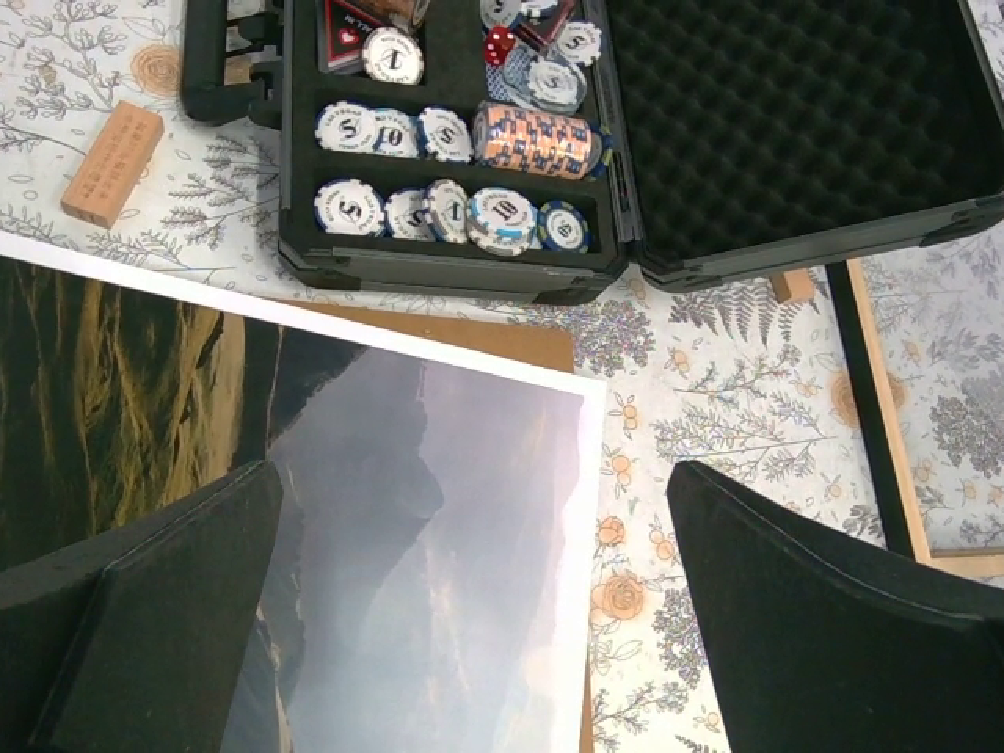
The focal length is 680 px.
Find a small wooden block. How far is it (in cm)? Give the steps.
Pixel: (112, 165)
Edges: (90, 152), (138, 178)
Size in pixels = √((138 − 90)² + (178 − 152)²) = 55 px
Actual size ≈ 2.9 cm
Depth = focal length × actual size ÷ size in pixels = 680 × 2.9 ÷ 55 = 35.9 cm
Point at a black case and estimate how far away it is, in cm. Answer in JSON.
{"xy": [805, 118], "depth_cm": 41.5}
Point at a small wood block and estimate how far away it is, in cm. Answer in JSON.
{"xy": [791, 294], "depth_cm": 51.2}
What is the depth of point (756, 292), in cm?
51.5
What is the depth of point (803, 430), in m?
0.488
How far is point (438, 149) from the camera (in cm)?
39.9
